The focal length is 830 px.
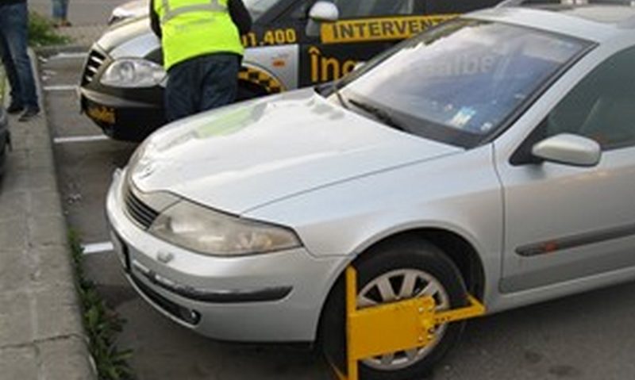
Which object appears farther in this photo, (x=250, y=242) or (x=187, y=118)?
(x=187, y=118)

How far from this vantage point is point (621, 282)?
3943mm

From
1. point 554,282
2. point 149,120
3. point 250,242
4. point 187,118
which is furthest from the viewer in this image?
point 149,120

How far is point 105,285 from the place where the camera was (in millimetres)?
4398

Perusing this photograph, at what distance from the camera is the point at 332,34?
238 inches

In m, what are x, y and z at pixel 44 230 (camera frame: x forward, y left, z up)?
(4.59, 1.51, -0.22)

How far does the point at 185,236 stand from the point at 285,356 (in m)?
0.79

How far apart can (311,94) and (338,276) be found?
1572 millimetres

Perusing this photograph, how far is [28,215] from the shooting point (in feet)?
15.8

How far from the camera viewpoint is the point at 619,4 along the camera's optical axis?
15.2 ft

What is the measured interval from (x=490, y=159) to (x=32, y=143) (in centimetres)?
377

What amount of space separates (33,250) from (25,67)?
91.2 inches

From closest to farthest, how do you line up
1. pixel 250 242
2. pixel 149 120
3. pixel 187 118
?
pixel 250 242 → pixel 187 118 → pixel 149 120

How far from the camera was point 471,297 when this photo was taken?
3.55 meters

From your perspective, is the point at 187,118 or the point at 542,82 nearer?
the point at 542,82

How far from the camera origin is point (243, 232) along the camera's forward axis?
3.14m

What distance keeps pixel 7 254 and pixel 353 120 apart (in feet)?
6.33

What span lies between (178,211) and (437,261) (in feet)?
3.51

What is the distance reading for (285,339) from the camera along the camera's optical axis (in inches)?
127

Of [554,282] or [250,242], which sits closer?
[250,242]

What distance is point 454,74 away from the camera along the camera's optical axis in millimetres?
4012

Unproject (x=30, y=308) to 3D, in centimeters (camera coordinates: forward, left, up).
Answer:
(373, 129, -54)

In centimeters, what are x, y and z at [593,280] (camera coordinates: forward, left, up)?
(379, -126, -41)
